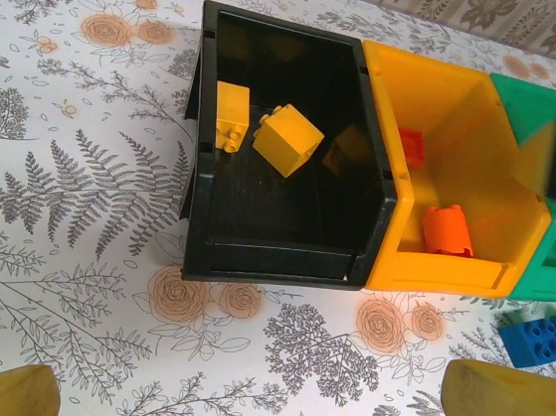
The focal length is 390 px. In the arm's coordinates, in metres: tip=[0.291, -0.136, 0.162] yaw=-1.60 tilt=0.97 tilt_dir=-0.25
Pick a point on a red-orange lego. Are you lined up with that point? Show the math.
Red-orange lego: pixel (445, 227)
Where the gripper would land if lowered straight down: (170, 414)
Offset right in the picture ~ 0.196 m
Offset up in the picture ~ 0.133 m
Picture right, in the arm's axes = (cos(yaw), sin(yaw)) = (cos(-1.60), sin(-1.60)) = (-0.029, -1.000)
Picture up, in the arm's axes = (-sin(yaw), cos(yaw)) = (1.000, -0.029)
Move = offset right * picture right + offset up * picture up = 0.196 * (-0.029, -1.000) + 0.133 * (1.000, -0.029) = (0.127, -0.200) m
Goal = tip + move = (0.291, -0.136) + (0.127, -0.200) = (0.418, -0.336) m
Distance to move = sqrt(0.127**2 + (-0.200)**2) = 0.237 m
Lined up (within 0.02 m)? 0.237 >= 0.02, so no
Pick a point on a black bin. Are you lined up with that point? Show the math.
Black bin: pixel (310, 227)
Where the gripper would land if lowered straight down: (170, 414)
Offset right in the picture ~ 0.095 m
Offset up in the picture ~ 0.132 m
Picture right, in the arm's axes = (cos(yaw), sin(yaw)) = (cos(-1.60), sin(-1.60)) = (-0.029, -1.000)
Picture up, in the arm's axes = (-sin(yaw), cos(yaw)) = (1.000, -0.029)
Move = offset right * picture right + offset up * picture up = 0.095 * (-0.029, -1.000) + 0.132 * (1.000, -0.029) = (0.129, -0.099) m
Goal = tip + move = (0.291, -0.136) + (0.129, -0.099) = (0.420, -0.235) m
Distance to move = sqrt(0.129**2 + (-0.099)**2) = 0.163 m
Lined up (within 0.02 m)? 0.163 >= 0.02, so no
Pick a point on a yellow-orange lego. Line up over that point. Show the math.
Yellow-orange lego: pixel (285, 138)
Where the gripper would land if lowered straight down: (170, 414)
Offset right in the picture ~ 0.065 m
Offset up in the picture ~ 0.185 m
Picture right, in the arm's axes = (cos(yaw), sin(yaw)) = (cos(-1.60), sin(-1.60)) = (-0.029, -1.000)
Picture up, in the arm's axes = (-sin(yaw), cos(yaw)) = (1.000, -0.029)
Move = offset right * picture right + offset up * picture up = 0.065 * (-0.029, -1.000) + 0.185 * (1.000, -0.029) = (0.183, -0.070) m
Goal = tip + move = (0.291, -0.136) + (0.183, -0.070) = (0.474, -0.206) m
Distance to move = sqrt(0.183**2 + (-0.070)**2) = 0.196 m
Lined up before moving (within 0.02 m)? 0.196 >= 0.02, so no
